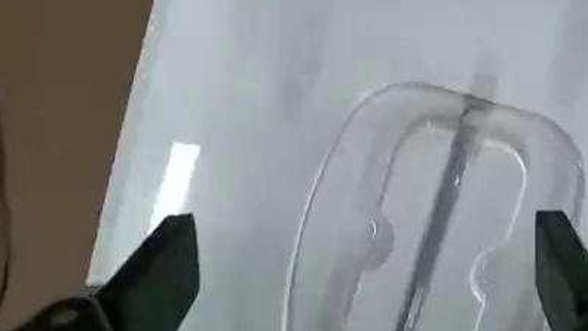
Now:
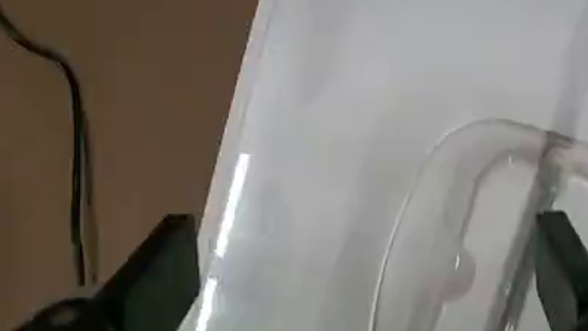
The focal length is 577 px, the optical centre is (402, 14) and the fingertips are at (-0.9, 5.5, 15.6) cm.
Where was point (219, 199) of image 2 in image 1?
[123, 171]
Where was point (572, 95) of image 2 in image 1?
[489, 59]
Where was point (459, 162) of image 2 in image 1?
[377, 127]
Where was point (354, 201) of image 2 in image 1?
[267, 170]
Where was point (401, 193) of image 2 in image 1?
[316, 160]
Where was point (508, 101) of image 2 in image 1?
[425, 64]
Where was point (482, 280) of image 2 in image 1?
[401, 246]
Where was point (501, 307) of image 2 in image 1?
[416, 272]
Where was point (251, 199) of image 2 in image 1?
[158, 168]
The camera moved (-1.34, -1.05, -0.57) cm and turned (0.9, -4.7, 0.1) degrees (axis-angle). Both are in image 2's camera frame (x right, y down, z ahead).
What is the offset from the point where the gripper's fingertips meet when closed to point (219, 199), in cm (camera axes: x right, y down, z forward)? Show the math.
Match in image 1: (123, 171)
Lens distortion: small
Without the rotation = (123, 171) rotated by (-0.9, 4.7, -0.1) degrees = (179, 176)
Shift in x = 179 - 219 = -40 px
Pixels from centre = 179 - 402 = -223 px
Depth = (focal length * move right - pixels from centre * move ahead) / shift = (577 * (-1.34) - (-223) * (-0.57)) / (-40) = (-773.18 - 127.11) / (-40) = -900.29 / (-40) = 22.5 cm
Right of the camera = (x - centre x) * depth / focal length = (219 - 402) * 22.5 / 577 = -7.1 cm
Down from the camera = (y - centre y) * depth / focal length = (199 - 14) * 22.5 / 577 = 7.2 cm
From the fingertips = (right, down, depth) - fingertips = (-7.1, 7.2, 22.5) - (-0.9, 5.5, 15.6) = (-6.2, 1.7, 6.9) cm
Is that point where the fingertips would close? no
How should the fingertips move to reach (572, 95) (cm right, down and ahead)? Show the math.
Match in image 1: (489, 59)
Lens distortion: small
Without the rotation = (489, 59) rotated by (-0.9, 4.7, -0.1) degrees = (538, 69)
Shift in x = 538 - 572 = -34 px
Pixels from centre = 538 - 402 = 136 px
Depth = (focal length * move right - pixels from centre * move ahead) / shift = (577 * (-1.34) - 136 * (-0.57)) / (-34) = (-773.18 - (-77.52)) / (-34) = -695.66 / (-34) = 20.5 cm
Right of the camera = (x - centre x) * depth / focal length = (572 - 402) * 20.5 / 577 = 6.0 cm
Down from the camera = (y - centre y) * depth / focal length = (95 - 14) * 20.5 / 577 = 2.9 cm
From the fingertips = (right, down, depth) - fingertips = (6.0, 2.9, 20.5) - (-0.9, 5.5, 15.6) = (6.9, -2.6, 4.9) cm
Is that point where the fingertips would close? no
